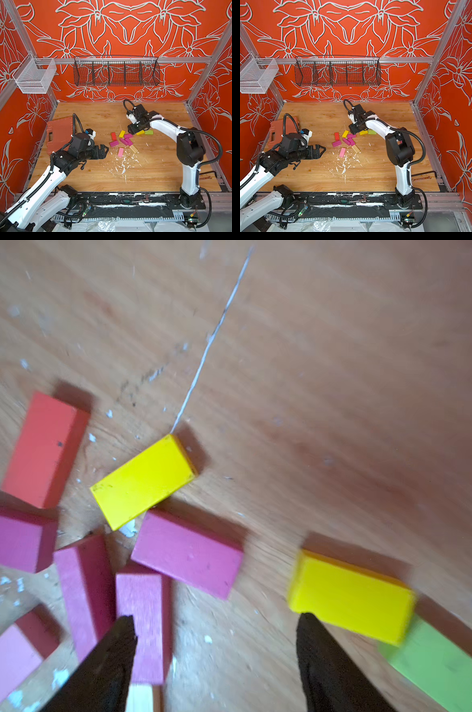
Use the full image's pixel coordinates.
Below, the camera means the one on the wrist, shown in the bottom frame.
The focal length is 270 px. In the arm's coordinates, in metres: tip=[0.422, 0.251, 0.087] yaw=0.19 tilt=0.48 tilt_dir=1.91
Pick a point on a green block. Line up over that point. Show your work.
Green block: at (449, 666)
Going straight down, the gripper lands at: (228, 574)
Offset right in the picture ≈ 0.119 m
Offset up in the picture ≈ -0.042 m
Picture right, in the arm's axes = (cos(yaw), sin(yaw)) = (cos(0.19), sin(0.19)) = (0.982, 0.189)
Picture up, in the arm's axes = (-sin(yaw), cos(yaw)) = (-0.189, 0.982)
Move = offset right × picture right + offset up × picture up = 0.119 × (0.982, 0.189) + (-0.042) × (-0.189, 0.982) = (0.125, -0.019) m
New position = tip + move = (0.422, 0.251) + (0.125, -0.019) = (0.547, 0.232) m
Length of the move = √(0.125² + (-0.019)²) = 0.126 m
Lined up already (within 0.02 m)? 0.126 ≥ 0.02, so no
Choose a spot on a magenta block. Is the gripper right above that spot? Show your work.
Magenta block: at (143, 616)
Going straight down, the gripper lands at: (228, 574)
Offset right in the picture ≈ -0.050 m
Offset up in the picture ≈ -0.026 m
Picture right, in the arm's axes = (cos(yaw), sin(yaw)) = (cos(0.19), sin(0.19)) = (0.982, 0.189)
Picture up, in the arm's axes = (-sin(yaw), cos(yaw)) = (-0.189, 0.982)
Move = offset right × picture right + offset up × picture up = -0.050 × (0.982, 0.189) + (-0.026) × (-0.189, 0.982) = (-0.044, -0.035) m
New position = tip + move = (0.422, 0.251) + (-0.044, -0.035) = (0.378, 0.216) m
Length of the move = √((-0.044)² + (-0.035)²) = 0.056 m
Lined up (within 0.02 m)? 0.056 ≥ 0.02, so no
